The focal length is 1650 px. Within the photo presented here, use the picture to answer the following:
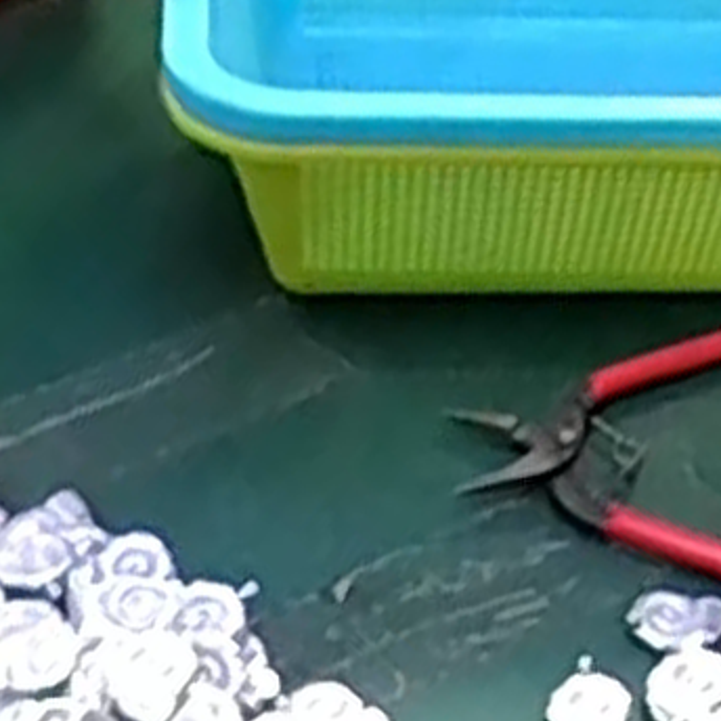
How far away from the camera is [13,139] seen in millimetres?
563

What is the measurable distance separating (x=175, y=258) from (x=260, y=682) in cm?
17.6

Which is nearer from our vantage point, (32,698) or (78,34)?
(32,698)

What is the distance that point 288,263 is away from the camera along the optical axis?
0.49 meters

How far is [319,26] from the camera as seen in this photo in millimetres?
580

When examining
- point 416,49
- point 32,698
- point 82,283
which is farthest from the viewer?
point 416,49

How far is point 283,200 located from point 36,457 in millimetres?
98

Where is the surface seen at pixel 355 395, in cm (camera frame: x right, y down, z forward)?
(-0.1, 1.0, 46.5)

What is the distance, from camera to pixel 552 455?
0.44 metres

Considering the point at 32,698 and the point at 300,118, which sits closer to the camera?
the point at 32,698

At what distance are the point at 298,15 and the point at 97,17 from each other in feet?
0.26

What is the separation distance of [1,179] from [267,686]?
0.765 feet

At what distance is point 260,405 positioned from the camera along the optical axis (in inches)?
18.15

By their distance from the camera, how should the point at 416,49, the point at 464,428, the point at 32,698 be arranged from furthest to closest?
1. the point at 416,49
2. the point at 464,428
3. the point at 32,698

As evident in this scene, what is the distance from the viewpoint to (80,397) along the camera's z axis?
1.529ft

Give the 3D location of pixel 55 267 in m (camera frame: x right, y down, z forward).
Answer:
(-0.092, -0.028, 0.514)

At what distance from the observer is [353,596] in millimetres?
410

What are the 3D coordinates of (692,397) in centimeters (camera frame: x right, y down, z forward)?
(9.4, 1.0, 46.3)

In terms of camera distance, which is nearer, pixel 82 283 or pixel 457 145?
pixel 457 145

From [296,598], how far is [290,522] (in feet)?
0.08

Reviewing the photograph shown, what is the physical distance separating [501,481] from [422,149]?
8.8 centimetres

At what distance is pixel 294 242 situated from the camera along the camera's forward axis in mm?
479

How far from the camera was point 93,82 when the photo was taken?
1.916 ft
